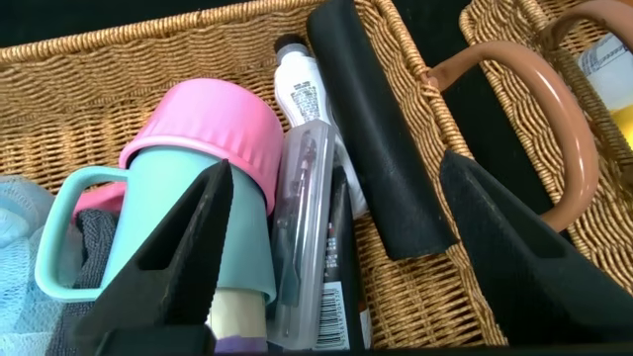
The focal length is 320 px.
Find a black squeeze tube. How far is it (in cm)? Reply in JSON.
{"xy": [409, 218], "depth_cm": 17.1}
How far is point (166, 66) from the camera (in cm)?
23.8
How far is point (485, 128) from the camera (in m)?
0.271
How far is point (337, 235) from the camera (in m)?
0.175
